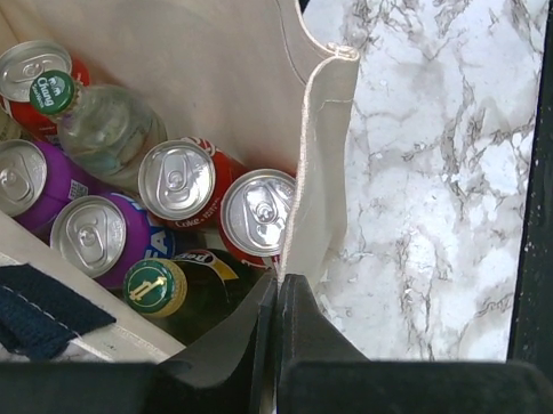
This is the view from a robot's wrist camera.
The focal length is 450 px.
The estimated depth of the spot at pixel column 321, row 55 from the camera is 17.2 centimeters.
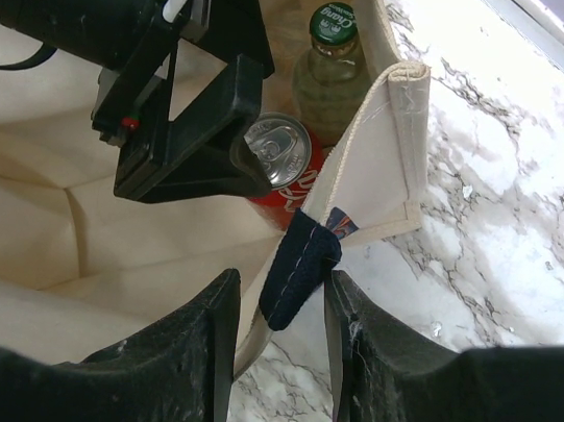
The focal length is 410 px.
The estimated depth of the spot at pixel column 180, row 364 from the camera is 7.2 centimeters.
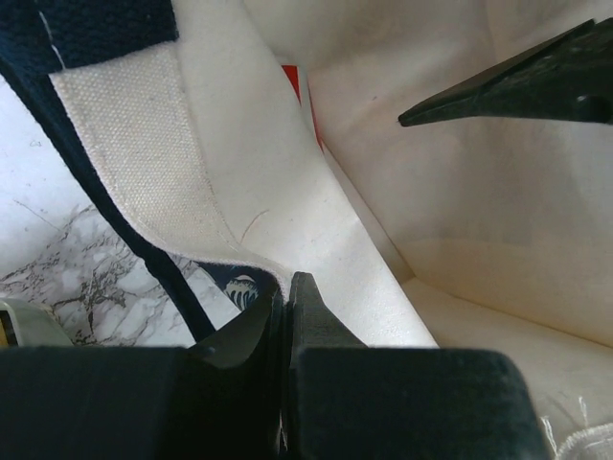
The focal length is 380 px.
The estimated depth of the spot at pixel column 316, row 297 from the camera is 11.4 centimeters.
